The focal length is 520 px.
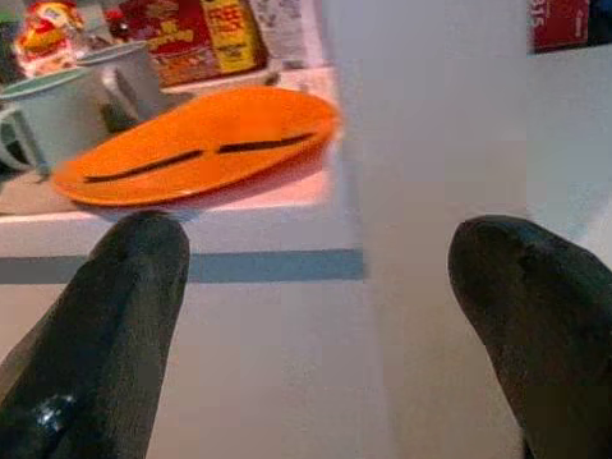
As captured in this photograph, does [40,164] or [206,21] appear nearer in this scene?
[40,164]

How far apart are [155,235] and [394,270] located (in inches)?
9.46

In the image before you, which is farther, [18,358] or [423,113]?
[423,113]

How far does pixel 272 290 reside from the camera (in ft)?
1.183

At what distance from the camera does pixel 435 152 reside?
0.259 meters

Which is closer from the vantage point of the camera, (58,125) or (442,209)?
(442,209)

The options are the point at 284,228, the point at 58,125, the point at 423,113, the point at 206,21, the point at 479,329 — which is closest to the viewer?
the point at 479,329

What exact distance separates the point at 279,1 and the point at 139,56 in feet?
0.558

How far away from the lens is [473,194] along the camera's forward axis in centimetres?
26.7

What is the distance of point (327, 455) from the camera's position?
0.462 metres

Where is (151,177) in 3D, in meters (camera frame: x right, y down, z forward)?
(-0.116, -0.039, 0.377)

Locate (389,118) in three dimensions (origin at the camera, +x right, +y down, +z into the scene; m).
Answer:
(0.041, -0.055, 0.255)

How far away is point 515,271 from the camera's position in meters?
0.084

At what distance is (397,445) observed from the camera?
42.2 cm

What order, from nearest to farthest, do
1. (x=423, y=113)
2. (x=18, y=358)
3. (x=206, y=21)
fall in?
(x=18, y=358) < (x=423, y=113) < (x=206, y=21)

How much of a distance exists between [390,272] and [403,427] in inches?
6.16

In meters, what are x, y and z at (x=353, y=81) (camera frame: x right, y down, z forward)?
(0.023, -0.072, 0.248)

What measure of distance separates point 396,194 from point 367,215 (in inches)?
0.90

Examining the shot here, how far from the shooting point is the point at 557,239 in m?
0.084

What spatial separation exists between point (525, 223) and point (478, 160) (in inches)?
6.85

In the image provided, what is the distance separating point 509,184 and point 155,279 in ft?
0.722

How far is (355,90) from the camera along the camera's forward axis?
0.250m

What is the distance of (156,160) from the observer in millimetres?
406
